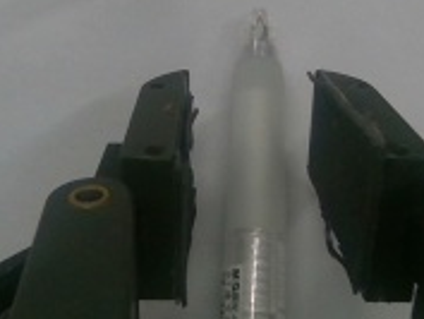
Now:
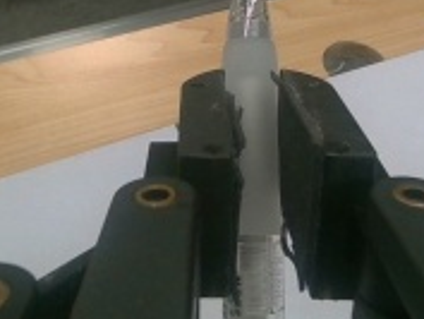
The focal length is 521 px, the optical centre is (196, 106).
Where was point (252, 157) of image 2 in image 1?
moved
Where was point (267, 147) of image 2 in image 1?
moved
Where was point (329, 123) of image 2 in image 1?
on the gripper
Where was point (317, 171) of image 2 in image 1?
on the gripper
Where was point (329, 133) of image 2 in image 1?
on the gripper
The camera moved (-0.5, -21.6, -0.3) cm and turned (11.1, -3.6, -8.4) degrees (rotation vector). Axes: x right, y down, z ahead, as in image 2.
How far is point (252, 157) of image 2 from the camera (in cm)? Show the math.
Same point in image 1: it moved, so can't triangulate
Estimated depth ≈ 9.7 cm
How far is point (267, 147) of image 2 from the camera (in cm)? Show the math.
Same point in image 1: it moved, so can't triangulate
Estimated depth ≈ 9.8 cm
